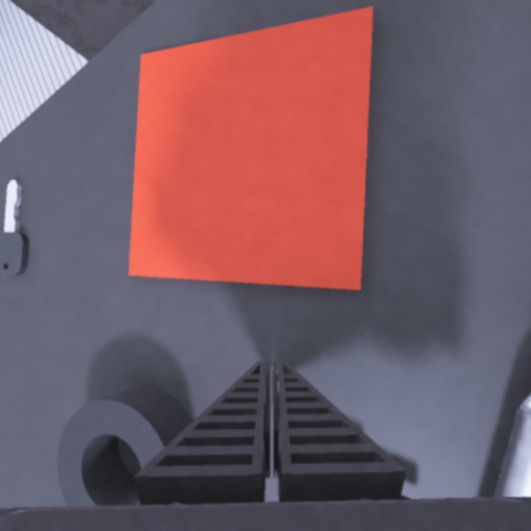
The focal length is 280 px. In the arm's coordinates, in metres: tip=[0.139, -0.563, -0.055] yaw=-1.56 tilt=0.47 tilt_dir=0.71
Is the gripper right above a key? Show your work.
Key: pixel (11, 239)
Where the gripper would land: (280, 371)
Gap right in the picture ≈ -0.156 m
Gap up in the picture ≈ 0.060 m
Picture right, in the arm's axes = (cos(yaw), sin(yaw)) = (cos(-1.56), sin(-1.56)) = (0.011, -1.000)
Picture up, in the arm's axes = (-sin(yaw), cos(yaw)) = (1.000, 0.011)
Move = gap right · picture right + gap up · picture up = -0.156 · (0.011, -1.000) + 0.060 · (1.000, 0.011) = (0.058, 0.157) m
Target = tip + move = (0.139, -0.563) + (0.058, 0.157) = (0.197, -0.406) m
Distance to move = √(0.058² + 0.157²) = 0.167 m
Lined up (within 0.02 m)? 0.167 ≥ 0.02, so no
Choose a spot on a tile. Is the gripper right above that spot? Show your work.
Tile: pixel (256, 156)
Where the gripper would land: (280, 371)
Gap right in the picture ≈ -0.009 m
Gap up in the picture ≈ 0.089 m
Picture right, in the arm's axes = (cos(yaw), sin(yaw)) = (cos(-1.56), sin(-1.56)) = (0.011, -1.000)
Picture up, in the arm's axes = (-sin(yaw), cos(yaw)) = (1.000, 0.011)
Move = gap right · picture right + gap up · picture up = -0.009 · (0.011, -1.000) + 0.089 · (1.000, 0.011) = (0.089, 0.010) m
Target = tip + move = (0.139, -0.563) + (0.089, 0.010) = (0.228, -0.553) m
Distance to move = √(0.089² + 0.010²) = 0.090 m
Lined up (within 0.02 m)? 0.090 ≥ 0.02, so no
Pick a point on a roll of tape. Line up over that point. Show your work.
Roll of tape: pixel (100, 457)
Where the gripper would land: (280, 371)
Gap right in the picture ≈ -0.082 m
Gap up in the picture ≈ -0.043 m
Picture right, in the arm's axes = (cos(yaw), sin(yaw)) = (cos(-1.56), sin(-1.56)) = (0.011, -1.000)
Picture up, in the arm's axes = (-sin(yaw), cos(yaw)) = (1.000, 0.011)
Move = gap right · picture right + gap up · picture up = -0.082 · (0.011, -1.000) + (-0.043) · (1.000, 0.011) = (-0.044, 0.082) m
Target = tip + move = (0.139, -0.563) + (-0.044, 0.082) = (0.095, -0.481) m
Distance to move = √((-0.044)² + 0.082²) = 0.093 m
Lined up already (within 0.02 m)? 0.093 ≥ 0.02, so no
